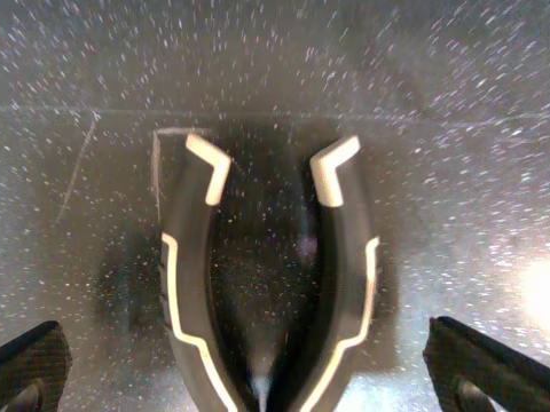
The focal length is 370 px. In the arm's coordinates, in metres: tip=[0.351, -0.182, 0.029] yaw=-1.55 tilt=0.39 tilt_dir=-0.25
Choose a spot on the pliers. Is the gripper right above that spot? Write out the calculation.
Pliers: pixel (311, 393)
Going straight down, the gripper lands at: (236, 320)
Error right in the picture ≈ 0.019 m
Error up in the picture ≈ -0.013 m
Picture right, in the arm's axes = (cos(yaw), sin(yaw)) = (cos(-1.55), sin(-1.55)) = (0.021, -1.000)
Picture up, in the arm's axes = (-sin(yaw), cos(yaw)) = (1.000, 0.021)
Move = error right × picture right + error up × picture up = 0.019 × (0.021, -1.000) + (-0.013) × (1.000, 0.021) = (-0.013, -0.019) m
New position = tip + move = (0.351, -0.182) + (-0.013, -0.019) = (0.338, -0.201) m
Length of the move = √((-0.013)² + (-0.019)²) = 0.023 m
Lined up (within 0.02 m)? 0.023 ≥ 0.02, so no
